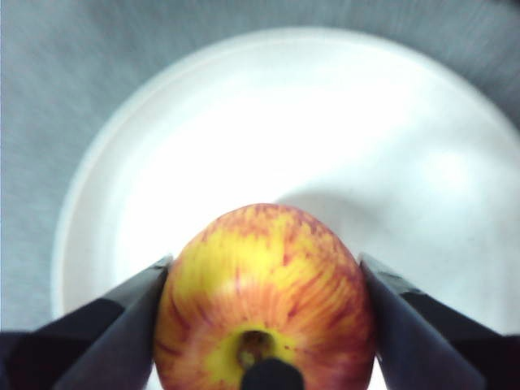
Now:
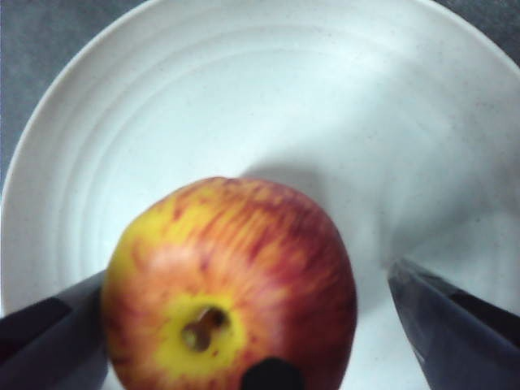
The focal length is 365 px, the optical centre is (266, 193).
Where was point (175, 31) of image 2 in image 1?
[214, 78]
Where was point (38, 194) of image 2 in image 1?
[96, 210]
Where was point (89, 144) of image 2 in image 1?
[140, 169]
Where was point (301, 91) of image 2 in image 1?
[316, 127]
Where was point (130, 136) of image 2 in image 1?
[173, 162]
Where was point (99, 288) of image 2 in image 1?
on the gripper
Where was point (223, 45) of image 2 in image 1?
[253, 90]
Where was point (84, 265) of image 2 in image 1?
[129, 271]
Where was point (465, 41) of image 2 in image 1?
[453, 90]
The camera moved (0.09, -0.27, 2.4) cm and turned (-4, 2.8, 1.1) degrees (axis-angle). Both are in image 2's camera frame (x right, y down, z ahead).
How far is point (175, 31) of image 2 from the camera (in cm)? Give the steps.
In image 1: (214, 78)
Lens distortion: small
With the camera's turn undone = (214, 78) rotated by (4, -2.8, -1.1) degrees = (192, 49)
Parallax in y = 49 - 31 = 18 px
Pixels from centre = 49 - 193 = -144 px
Depth = (focal length * move down - pixels from centre * move ahead) / parallax = (365 * (-0.27) - (-144) * 2.4) / 18 = (-98.55 - (-345.6)) / 18 = 247.05 / 18 = 13.7 cm
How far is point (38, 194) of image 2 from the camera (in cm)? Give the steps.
In image 1: (96, 210)
Lens distortion: small
With the camera's turn undone = (96, 210) rotated by (4, -2.8, -1.1) degrees = (74, 188)
Parallax in x = 74 - 38 = 36 px
Pixels from centre = 74 - 266 = -192 px
Depth = (focal length * move right - pixels from centre * move ahead) / parallax = (365 * 0.09 - (-192) * 2.4) / 36 = (32.85 - (-460.8)) / 36 = 493.65 / 36 = 13.7 cm
